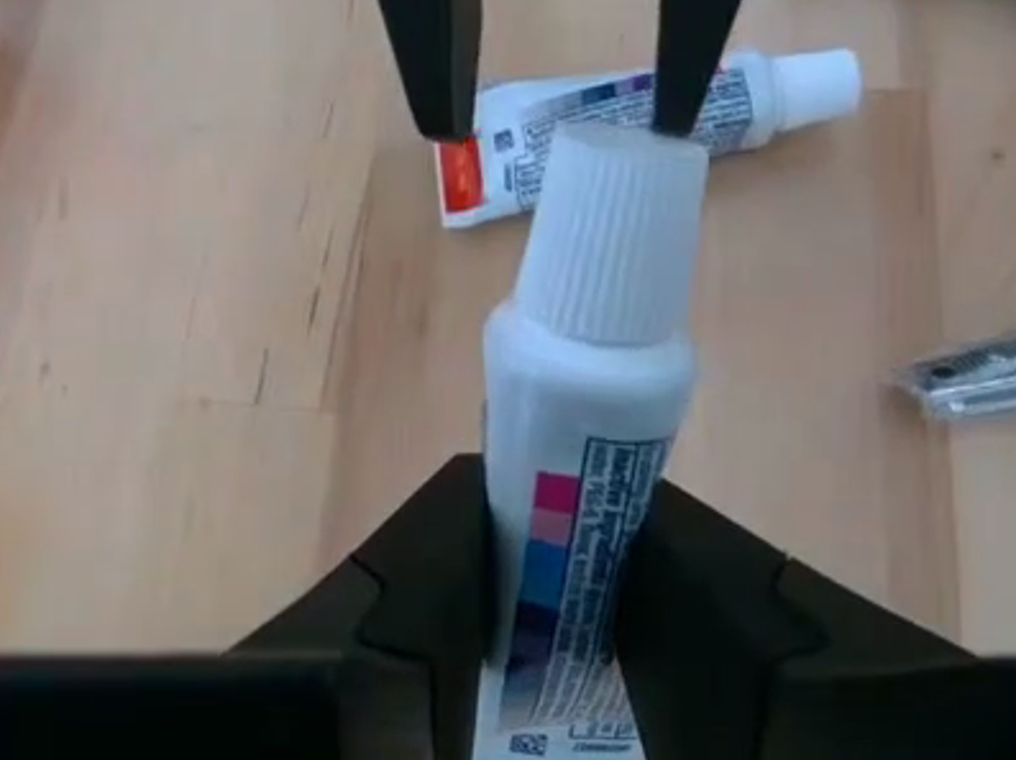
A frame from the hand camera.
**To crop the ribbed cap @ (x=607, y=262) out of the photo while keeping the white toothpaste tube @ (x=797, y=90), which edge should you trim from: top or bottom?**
bottom

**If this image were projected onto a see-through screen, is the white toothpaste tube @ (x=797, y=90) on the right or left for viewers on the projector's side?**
right

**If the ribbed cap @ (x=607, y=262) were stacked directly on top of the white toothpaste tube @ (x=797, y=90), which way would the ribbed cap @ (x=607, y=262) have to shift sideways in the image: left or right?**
right

